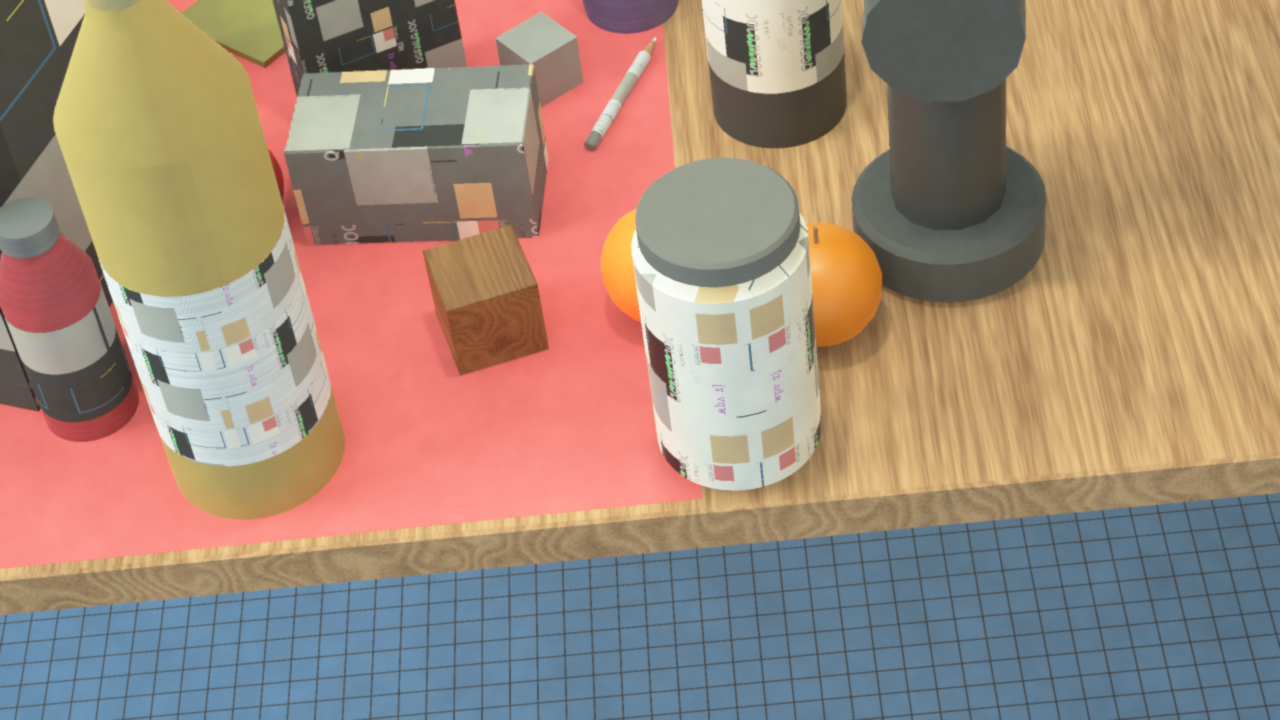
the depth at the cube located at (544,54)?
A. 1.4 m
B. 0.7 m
A
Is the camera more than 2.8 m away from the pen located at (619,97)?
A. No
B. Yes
A
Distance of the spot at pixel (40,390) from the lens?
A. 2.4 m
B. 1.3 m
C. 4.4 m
B
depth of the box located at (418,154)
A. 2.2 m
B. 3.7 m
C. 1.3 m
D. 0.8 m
C
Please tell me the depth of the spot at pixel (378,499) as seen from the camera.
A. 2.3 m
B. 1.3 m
B
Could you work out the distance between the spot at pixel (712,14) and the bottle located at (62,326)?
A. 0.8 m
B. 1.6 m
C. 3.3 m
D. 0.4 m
D
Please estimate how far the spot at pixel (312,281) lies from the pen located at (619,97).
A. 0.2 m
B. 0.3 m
A
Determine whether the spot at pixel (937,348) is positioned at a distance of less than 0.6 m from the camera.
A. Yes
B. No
B
